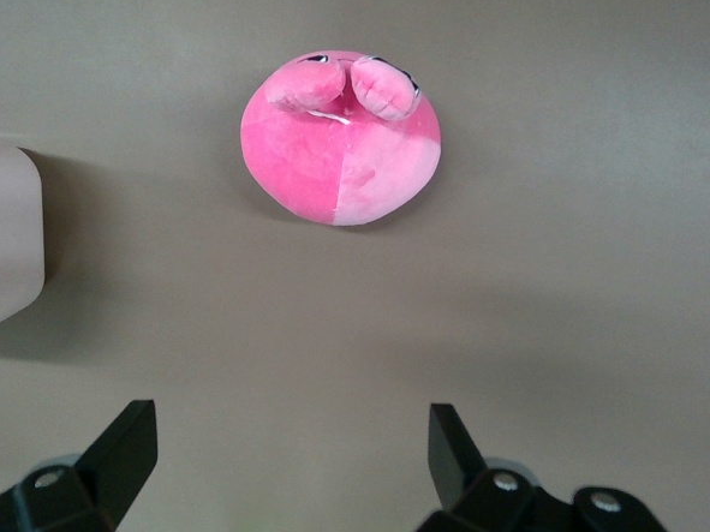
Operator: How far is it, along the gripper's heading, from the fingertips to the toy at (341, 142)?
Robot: Along the tool axis, the toy at (341, 142) sits beyond the tool tip by 0.231 meters.
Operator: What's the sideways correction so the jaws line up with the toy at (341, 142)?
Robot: Measured left/right from the fingertips, the toy at (341, 142) sits 0.024 meters right.
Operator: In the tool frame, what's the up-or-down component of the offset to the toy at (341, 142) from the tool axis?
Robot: In the end effector's frame, the toy at (341, 142)'s up/down displacement from the approach line is 0.118 meters up.
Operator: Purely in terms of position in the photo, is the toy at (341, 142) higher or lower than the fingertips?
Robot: In the photo, the toy at (341, 142) appears higher than the fingertips.
